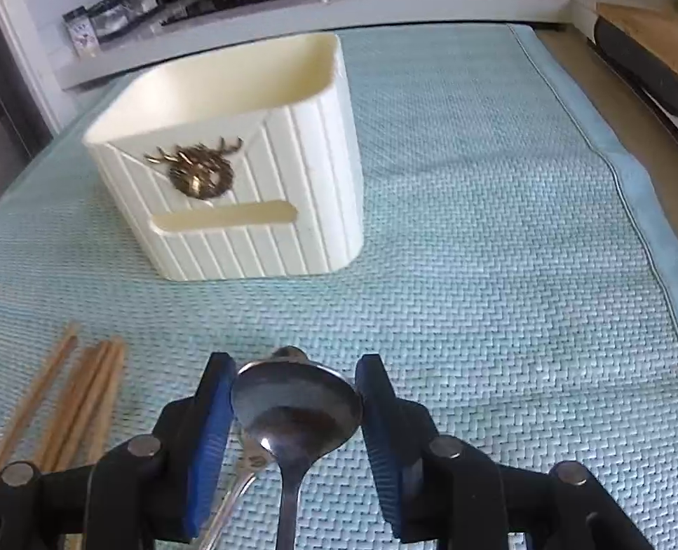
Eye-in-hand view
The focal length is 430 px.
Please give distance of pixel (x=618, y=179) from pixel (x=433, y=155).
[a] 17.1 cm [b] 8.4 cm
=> a
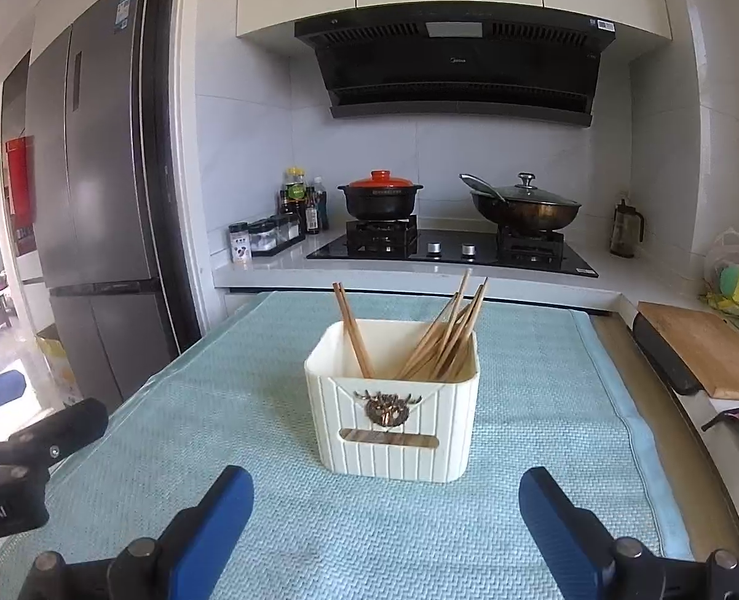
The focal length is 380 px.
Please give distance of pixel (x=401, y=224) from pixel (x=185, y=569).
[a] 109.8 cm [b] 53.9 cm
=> a
